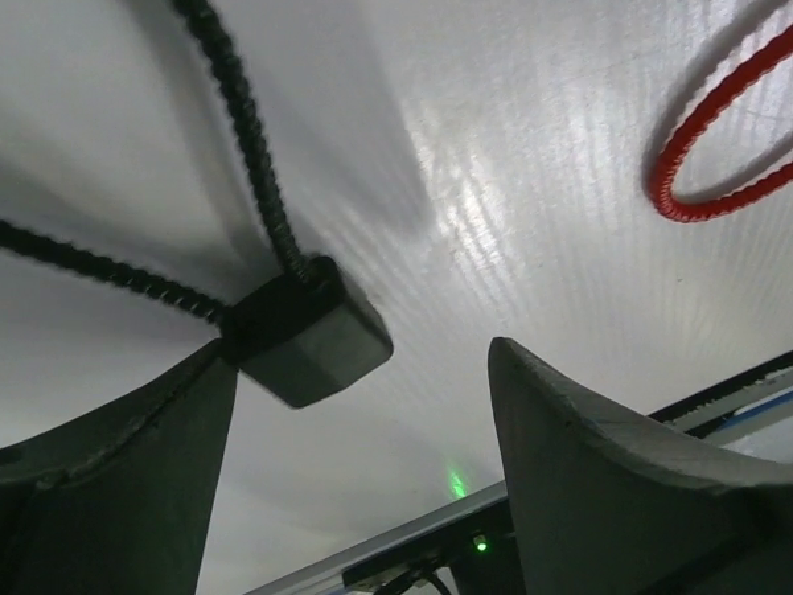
> Tell me how far the end effector's fingertips are from the small black padlock at [307, 337]. Reply in plain English.
Distance from the claw tips to the small black padlock at [307, 337] is estimated at 2.0 centimetres.
